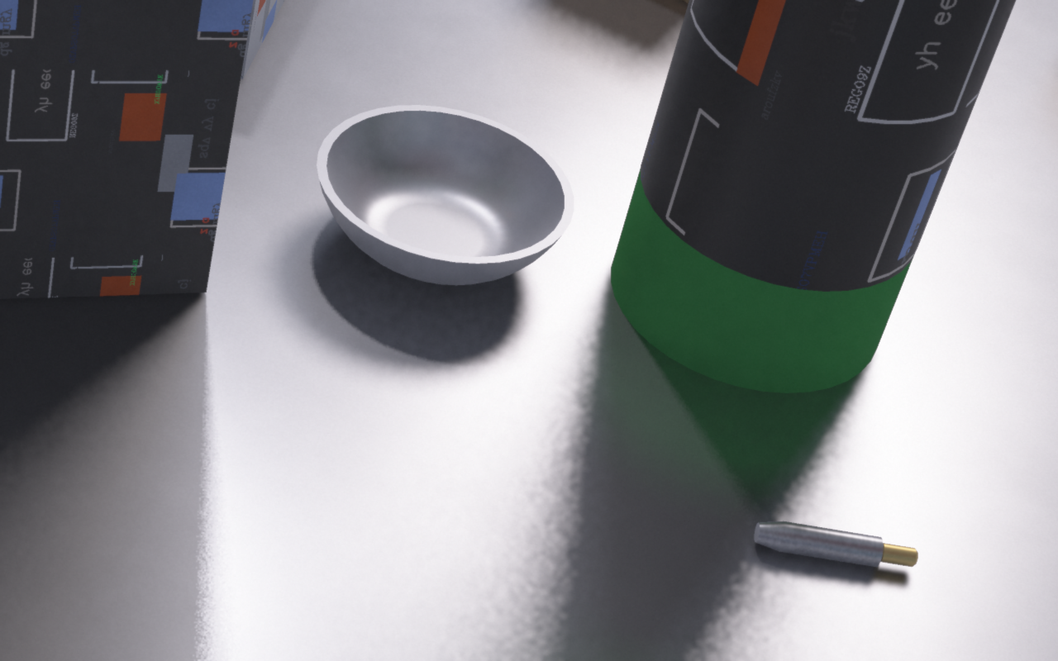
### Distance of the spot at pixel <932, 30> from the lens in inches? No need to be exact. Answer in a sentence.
That's 25 inches.

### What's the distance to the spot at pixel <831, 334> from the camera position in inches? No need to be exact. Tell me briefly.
Roughly 27 inches from the viewpoint.

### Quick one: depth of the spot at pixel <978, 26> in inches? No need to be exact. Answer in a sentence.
I'd estimate 25 inches.

